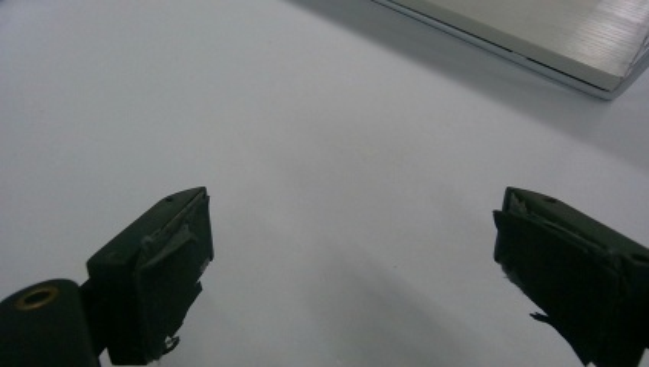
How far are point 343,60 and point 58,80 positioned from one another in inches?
7.10

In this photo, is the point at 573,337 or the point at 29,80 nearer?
the point at 573,337

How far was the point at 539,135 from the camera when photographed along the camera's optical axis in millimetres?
182

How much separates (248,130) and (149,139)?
54 millimetres

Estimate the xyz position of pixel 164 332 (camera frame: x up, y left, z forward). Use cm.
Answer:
(-3.0, 3.2, 6.7)

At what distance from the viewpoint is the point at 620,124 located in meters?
0.19

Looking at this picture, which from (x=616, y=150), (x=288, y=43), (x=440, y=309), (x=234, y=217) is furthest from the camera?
(x=288, y=43)

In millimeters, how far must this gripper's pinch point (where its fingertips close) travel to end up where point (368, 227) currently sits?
42

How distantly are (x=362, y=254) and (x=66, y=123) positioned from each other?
0.18 metres

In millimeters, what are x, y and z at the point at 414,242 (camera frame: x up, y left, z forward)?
(-26, -40, 147)

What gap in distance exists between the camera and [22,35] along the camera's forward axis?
9.07 inches

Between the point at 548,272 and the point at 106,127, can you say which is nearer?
the point at 548,272

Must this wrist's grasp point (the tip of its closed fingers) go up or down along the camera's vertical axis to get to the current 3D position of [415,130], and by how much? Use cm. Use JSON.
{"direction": "up", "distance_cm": 3.8}

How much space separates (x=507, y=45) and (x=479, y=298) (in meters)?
0.17

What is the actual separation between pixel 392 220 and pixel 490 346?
6.1 centimetres

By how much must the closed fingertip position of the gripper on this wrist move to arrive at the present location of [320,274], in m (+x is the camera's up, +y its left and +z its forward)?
(-0.029, 0.010, 0.026)

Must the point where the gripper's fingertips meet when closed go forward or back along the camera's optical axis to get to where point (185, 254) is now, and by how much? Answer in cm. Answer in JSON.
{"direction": "back", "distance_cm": 3.5}

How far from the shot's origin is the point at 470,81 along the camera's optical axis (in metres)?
0.21

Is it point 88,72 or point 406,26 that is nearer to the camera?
point 88,72

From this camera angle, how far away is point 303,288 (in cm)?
13.5

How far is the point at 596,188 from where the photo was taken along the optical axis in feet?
0.53

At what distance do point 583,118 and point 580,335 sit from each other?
0.560 ft

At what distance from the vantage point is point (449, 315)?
0.13 meters

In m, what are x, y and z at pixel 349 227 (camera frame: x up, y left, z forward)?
(-0.019, -0.012, 0.151)

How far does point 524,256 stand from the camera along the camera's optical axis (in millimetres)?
82

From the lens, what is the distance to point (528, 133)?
0.598 ft

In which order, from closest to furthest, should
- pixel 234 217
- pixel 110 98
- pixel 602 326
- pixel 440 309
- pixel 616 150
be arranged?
pixel 602 326
pixel 440 309
pixel 234 217
pixel 616 150
pixel 110 98
